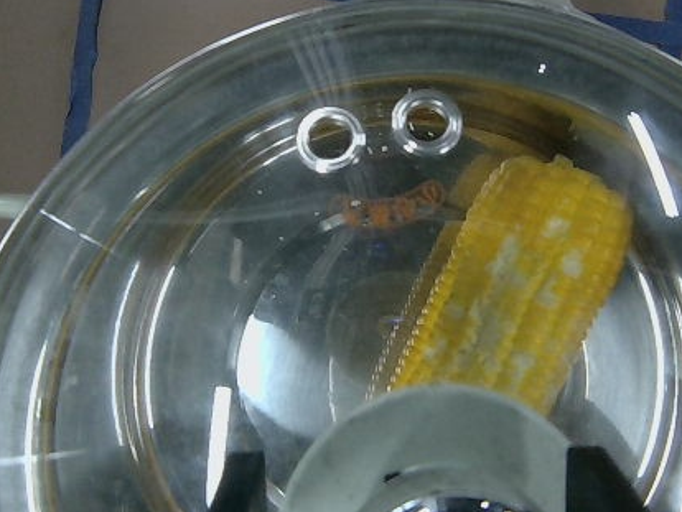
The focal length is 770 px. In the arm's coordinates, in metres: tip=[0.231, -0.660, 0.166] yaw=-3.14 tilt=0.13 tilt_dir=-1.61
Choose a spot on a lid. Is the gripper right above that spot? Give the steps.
Lid: at (211, 280)
Spot straight below the gripper: (412, 486)
Error right in the picture ≈ -0.064 m
Error up in the picture ≈ 0.035 m
Picture right, in the arm's axes = (cos(yaw), sin(yaw)) = (cos(-3.14), sin(-3.14)) = (-1.000, -0.002)
Picture up, in the arm's axes = (-sin(yaw), cos(yaw)) = (0.002, -1.000)
Move = error right × picture right + error up × picture up = -0.064 × (-1.000, -0.002) + 0.035 × (0.002, -1.000) = (0.064, -0.035) m
Target = tip + move = (0.231, -0.660) + (0.064, -0.035) = (0.295, -0.695) m
Distance to move = √(0.064² + (-0.035)²) = 0.073 m
Lined up (within 0.02 m)? 0.073 ≥ 0.02, so no
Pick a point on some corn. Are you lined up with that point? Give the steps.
Corn: at (526, 277)
Spot straight below the gripper: (412, 486)
Error right in the picture ≈ 0.040 m
Error up in the picture ≈ 0.038 m
Picture right, in the arm's axes = (cos(yaw), sin(yaw)) = (cos(-3.14), sin(-3.14)) = (-1.000, -0.002)
Picture up, in the arm's axes = (-sin(yaw), cos(yaw)) = (0.002, -1.000)
Move = error right × picture right + error up × picture up = 0.040 × (-1.000, -0.002) + 0.038 × (0.002, -1.000) = (-0.040, -0.038) m
Target = tip + move = (0.231, -0.660) + (-0.040, -0.038) = (0.191, -0.698) m
Distance to move = √((-0.040)² + (-0.038)²) = 0.055 m
Lined up (within 0.02 m)? 0.055 ≥ 0.02, so no
